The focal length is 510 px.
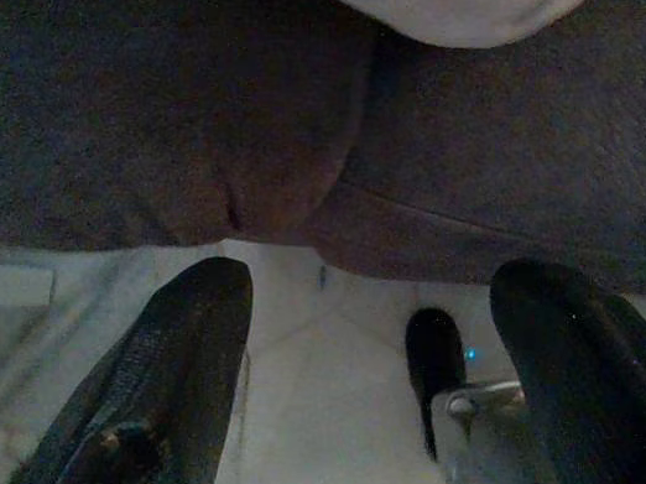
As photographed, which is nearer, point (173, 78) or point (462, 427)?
point (173, 78)

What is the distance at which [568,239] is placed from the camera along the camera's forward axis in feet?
0.81

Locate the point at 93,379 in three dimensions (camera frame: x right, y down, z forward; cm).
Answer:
(-2.9, 1.8, 6.5)

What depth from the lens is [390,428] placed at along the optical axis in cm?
65.1

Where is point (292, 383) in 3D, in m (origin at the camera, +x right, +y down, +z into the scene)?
(-0.040, 0.189, 0.675)

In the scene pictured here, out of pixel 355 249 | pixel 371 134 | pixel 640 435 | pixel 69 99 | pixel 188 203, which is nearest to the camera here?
pixel 640 435

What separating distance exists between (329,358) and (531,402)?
0.60 meters

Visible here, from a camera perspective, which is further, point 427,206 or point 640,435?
point 427,206

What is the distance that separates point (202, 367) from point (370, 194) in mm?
192

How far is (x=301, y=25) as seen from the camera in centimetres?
17.7

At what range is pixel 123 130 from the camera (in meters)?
0.15

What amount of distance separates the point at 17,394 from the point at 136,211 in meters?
0.76

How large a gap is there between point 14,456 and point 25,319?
202 mm

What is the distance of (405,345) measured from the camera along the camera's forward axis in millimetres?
650

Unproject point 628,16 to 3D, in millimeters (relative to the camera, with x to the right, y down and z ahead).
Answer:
(130, -96, 209)

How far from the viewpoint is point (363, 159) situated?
0.25m

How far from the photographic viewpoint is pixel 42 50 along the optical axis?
0.452ft

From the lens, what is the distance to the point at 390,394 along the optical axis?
654 mm

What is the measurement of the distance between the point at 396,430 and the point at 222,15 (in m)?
0.60

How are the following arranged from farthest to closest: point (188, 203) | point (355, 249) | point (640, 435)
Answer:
point (355, 249) → point (188, 203) → point (640, 435)

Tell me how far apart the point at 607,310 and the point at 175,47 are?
0.440ft

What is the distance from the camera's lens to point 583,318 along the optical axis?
0.07m

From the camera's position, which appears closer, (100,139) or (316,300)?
(100,139)
